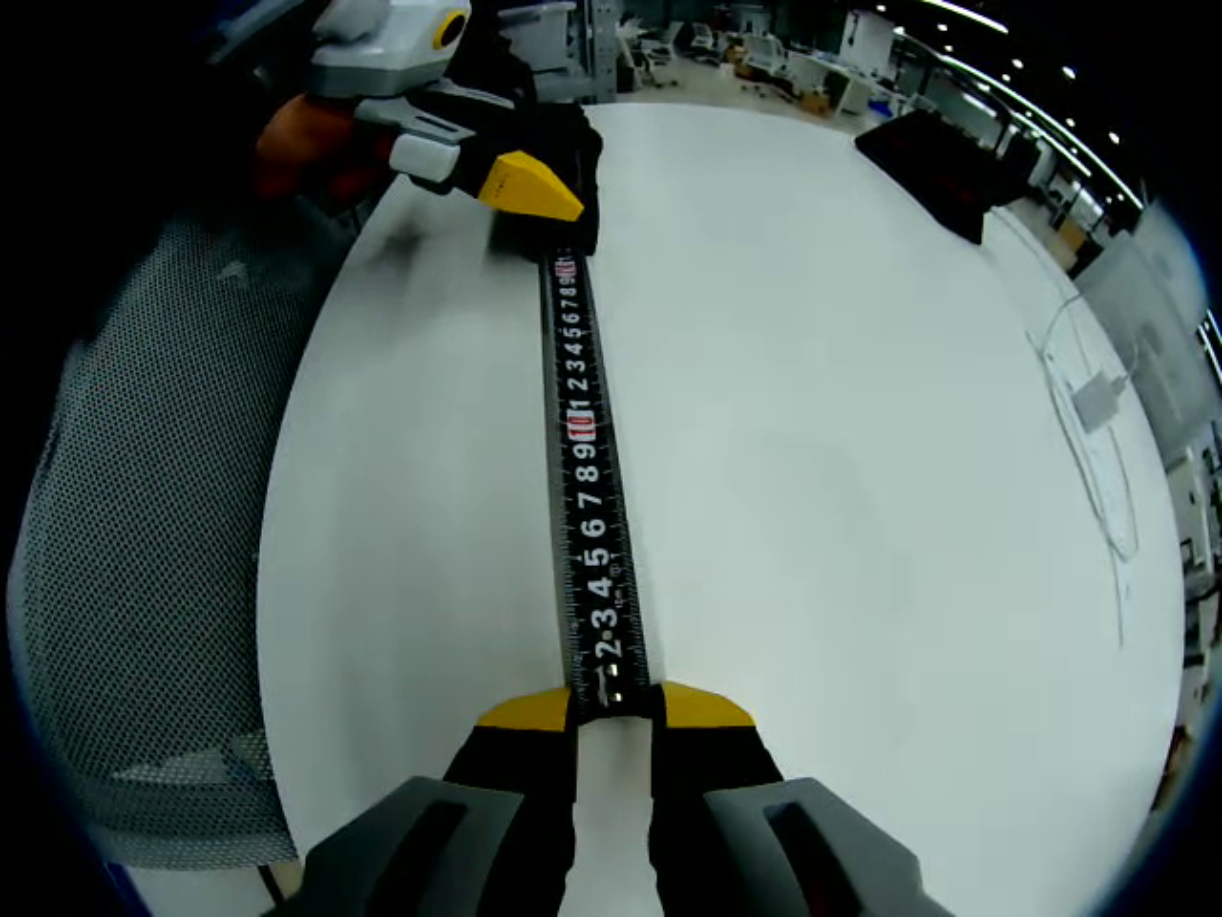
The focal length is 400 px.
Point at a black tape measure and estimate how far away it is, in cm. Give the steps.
Location: (596, 577)
Opposite edges: (552, 489), (620, 479)
Apparent size = √((620 − 552)² + (489 − 479)²) = 69 px
Physical size ≈ 2.2 cm
Depth = focal length × physical size ÷ apparent size = 400 × 2.2 ÷ 69 = 12.8 cm
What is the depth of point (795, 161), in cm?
25.2
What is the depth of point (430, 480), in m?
0.153
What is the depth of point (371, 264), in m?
0.212
